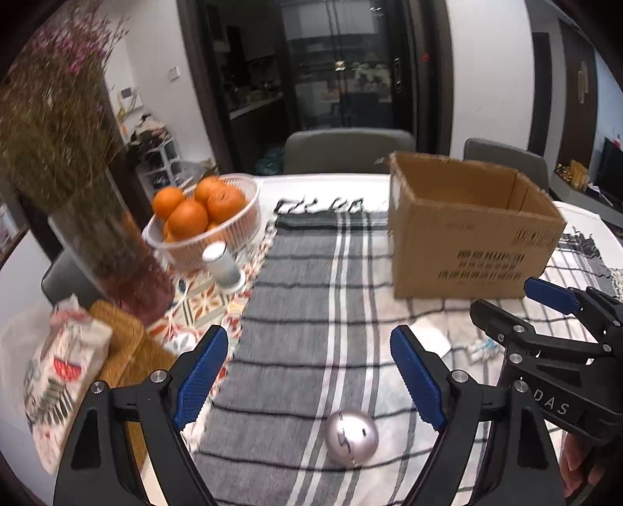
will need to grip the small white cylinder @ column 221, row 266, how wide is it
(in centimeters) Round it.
The small white cylinder @ column 221, row 266: about 4cm.
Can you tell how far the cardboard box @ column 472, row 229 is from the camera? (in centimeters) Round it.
Around 21cm.
